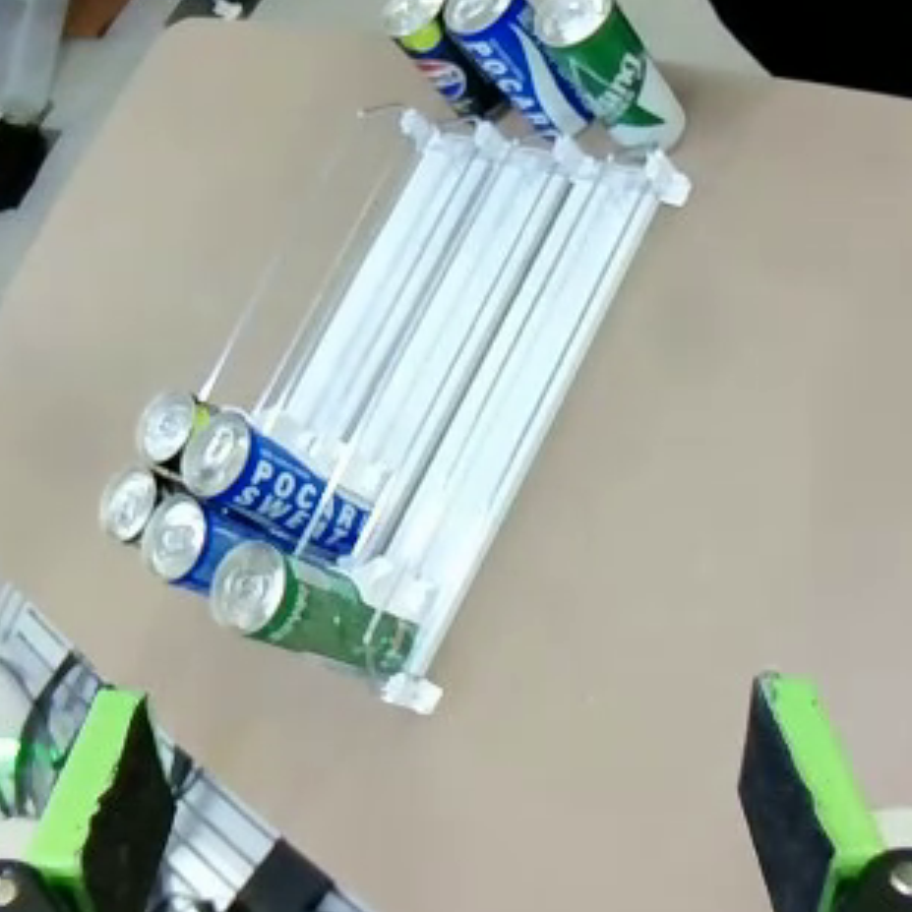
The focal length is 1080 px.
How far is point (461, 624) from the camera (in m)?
0.649
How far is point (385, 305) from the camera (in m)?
0.781
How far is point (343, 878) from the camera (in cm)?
61.7
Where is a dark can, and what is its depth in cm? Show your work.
Position in the image: (234, 467)
Endpoints: (253, 520), (297, 457)
Span in pixels = sqrt((297 - 253)^2 + (520 - 457)^2) = 77 px
Actual span ≈ 4.6 cm
Distance from the camera = focal length * actual span / span in pixels = 1080 * 4.6 / 77 = 64.5 cm
